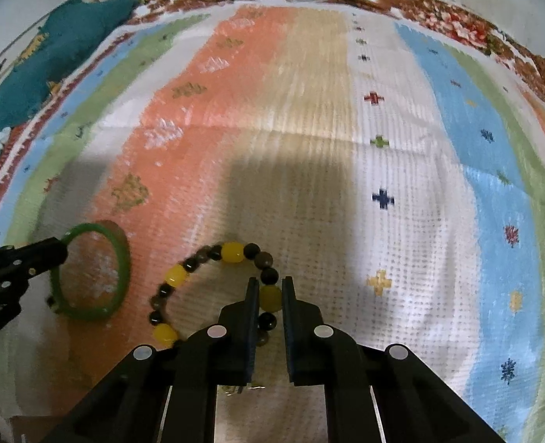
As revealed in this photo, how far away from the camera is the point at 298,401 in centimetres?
10.4

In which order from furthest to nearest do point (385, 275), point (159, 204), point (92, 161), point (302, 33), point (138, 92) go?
point (302, 33) → point (138, 92) → point (92, 161) → point (159, 204) → point (385, 275)

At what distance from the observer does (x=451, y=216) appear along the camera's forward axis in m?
0.14

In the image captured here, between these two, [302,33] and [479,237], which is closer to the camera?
[479,237]

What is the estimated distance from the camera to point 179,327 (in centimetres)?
12.6

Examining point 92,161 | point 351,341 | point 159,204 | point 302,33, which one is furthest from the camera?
point 302,33

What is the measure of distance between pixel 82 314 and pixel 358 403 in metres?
0.18

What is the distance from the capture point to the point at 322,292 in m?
0.13

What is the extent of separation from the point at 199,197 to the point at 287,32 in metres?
0.31

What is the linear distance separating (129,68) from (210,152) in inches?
11.31

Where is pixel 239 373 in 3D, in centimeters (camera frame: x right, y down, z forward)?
(-1.0, 4.6, 6.2)

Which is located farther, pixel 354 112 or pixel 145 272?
pixel 354 112

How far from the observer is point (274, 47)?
0.26 meters

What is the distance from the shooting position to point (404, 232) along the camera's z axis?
14.2cm

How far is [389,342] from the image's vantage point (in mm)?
115

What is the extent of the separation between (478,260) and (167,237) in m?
0.22

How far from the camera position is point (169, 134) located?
7.70 inches

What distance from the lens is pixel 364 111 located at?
19.3 centimetres

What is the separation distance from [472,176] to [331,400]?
0.696 ft

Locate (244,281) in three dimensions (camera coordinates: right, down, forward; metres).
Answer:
(-0.017, 0.035, 0.137)

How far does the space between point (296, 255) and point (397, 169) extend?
0.336 feet

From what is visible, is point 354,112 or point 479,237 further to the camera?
point 354,112

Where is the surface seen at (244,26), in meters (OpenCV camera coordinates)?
(-0.047, -0.329, 0.305)
